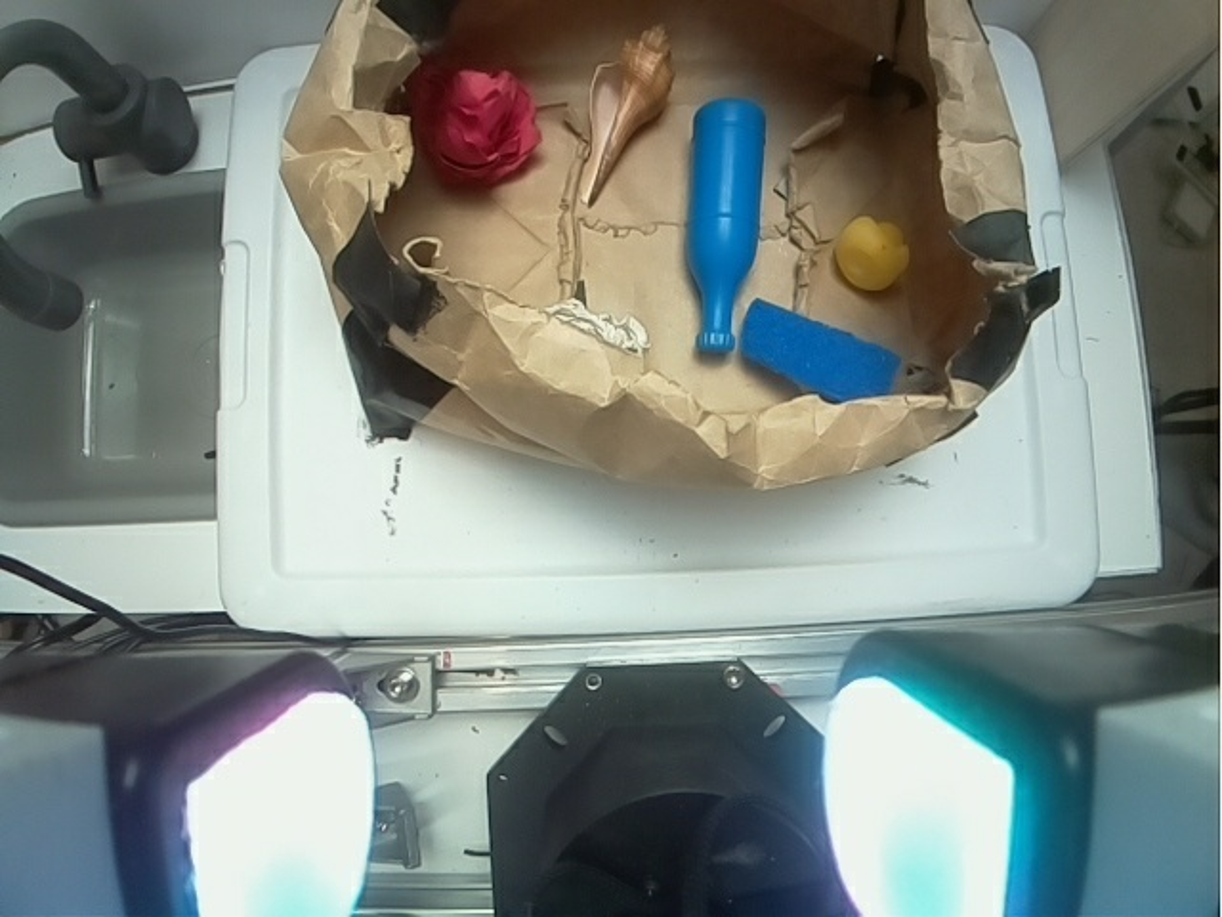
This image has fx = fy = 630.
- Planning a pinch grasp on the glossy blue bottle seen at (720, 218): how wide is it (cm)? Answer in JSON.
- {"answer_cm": 3.3}
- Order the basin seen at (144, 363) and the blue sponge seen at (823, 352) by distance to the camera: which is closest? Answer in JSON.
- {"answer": "blue sponge"}
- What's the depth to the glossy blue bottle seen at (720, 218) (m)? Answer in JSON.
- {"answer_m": 0.290}
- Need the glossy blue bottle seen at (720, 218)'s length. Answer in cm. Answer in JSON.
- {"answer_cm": 11.7}
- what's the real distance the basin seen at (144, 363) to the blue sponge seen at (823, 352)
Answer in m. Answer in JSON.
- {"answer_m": 0.349}
